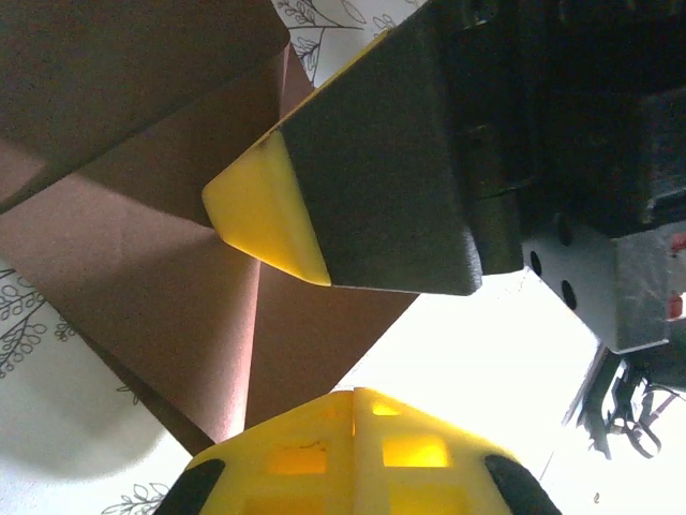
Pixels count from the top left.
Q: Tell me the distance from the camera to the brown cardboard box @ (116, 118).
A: 0.099 meters
